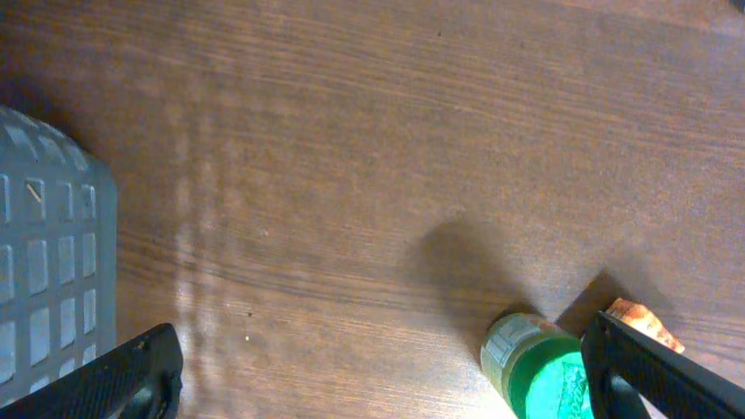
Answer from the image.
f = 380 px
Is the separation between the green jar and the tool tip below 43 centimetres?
Yes.

